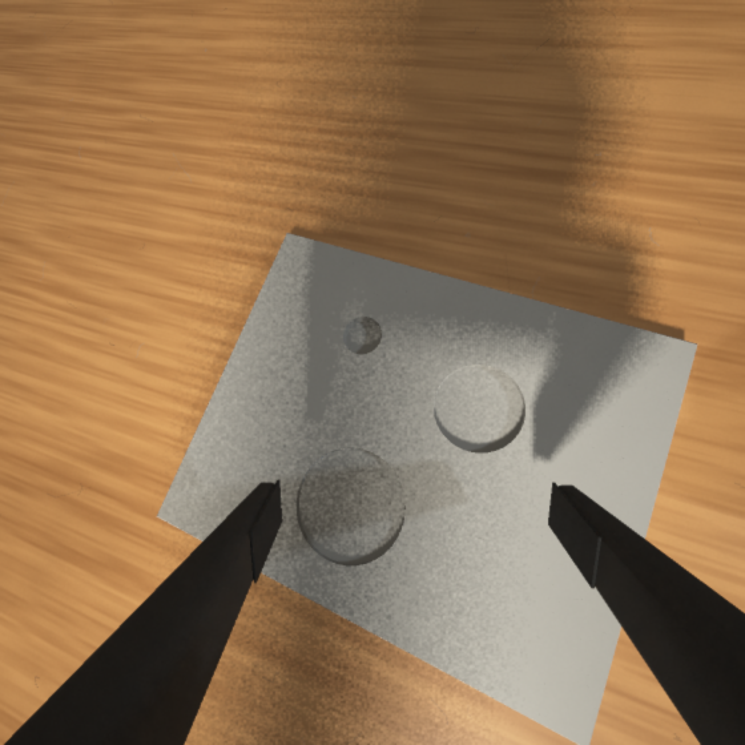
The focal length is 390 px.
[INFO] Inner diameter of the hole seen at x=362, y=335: 1.7 cm
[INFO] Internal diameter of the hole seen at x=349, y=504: 4.4 cm
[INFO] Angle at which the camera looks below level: 73 degrees
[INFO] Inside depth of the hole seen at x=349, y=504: 0.3 cm
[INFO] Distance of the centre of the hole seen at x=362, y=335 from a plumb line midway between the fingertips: 7.0 cm
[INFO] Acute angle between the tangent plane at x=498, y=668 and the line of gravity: 90 degrees
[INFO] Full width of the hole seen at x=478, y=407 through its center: 3.5 cm
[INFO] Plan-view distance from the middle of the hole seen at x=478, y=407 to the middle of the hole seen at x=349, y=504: 6.4 cm
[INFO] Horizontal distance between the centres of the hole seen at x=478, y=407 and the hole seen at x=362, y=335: 5.7 cm
